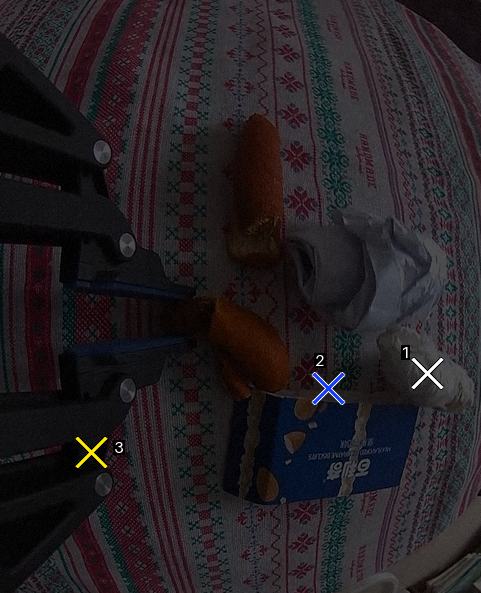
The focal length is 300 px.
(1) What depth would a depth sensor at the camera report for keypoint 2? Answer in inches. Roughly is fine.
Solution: 6in.
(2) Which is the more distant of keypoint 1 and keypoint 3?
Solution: Keypoint 1.
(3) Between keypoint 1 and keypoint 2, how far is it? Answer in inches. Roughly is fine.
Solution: 2in.
